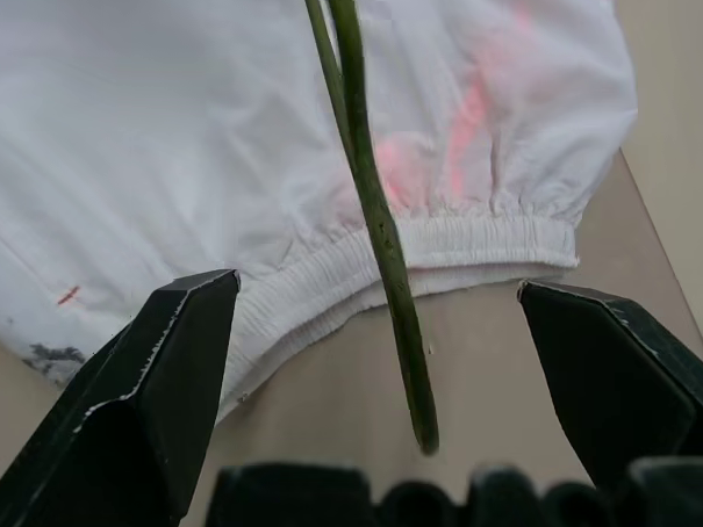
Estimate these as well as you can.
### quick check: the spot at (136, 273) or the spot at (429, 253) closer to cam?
the spot at (136, 273)

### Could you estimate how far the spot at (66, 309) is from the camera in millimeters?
around 162 mm

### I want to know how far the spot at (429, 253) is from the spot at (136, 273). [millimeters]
around 129 mm

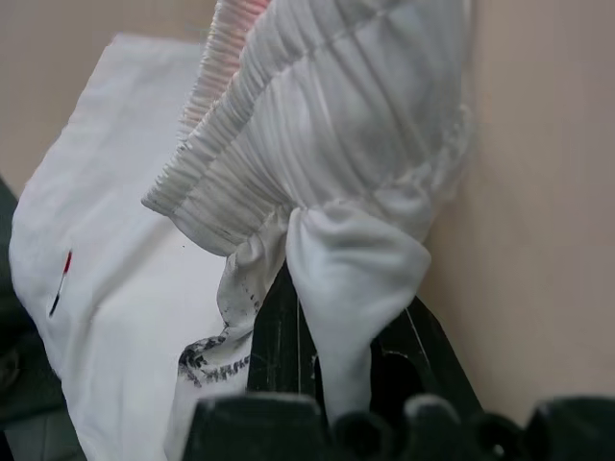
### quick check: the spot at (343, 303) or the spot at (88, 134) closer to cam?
the spot at (343, 303)

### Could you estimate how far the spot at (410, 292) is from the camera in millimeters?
around 65 mm

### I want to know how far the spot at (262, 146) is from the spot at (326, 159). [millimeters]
around 16 mm

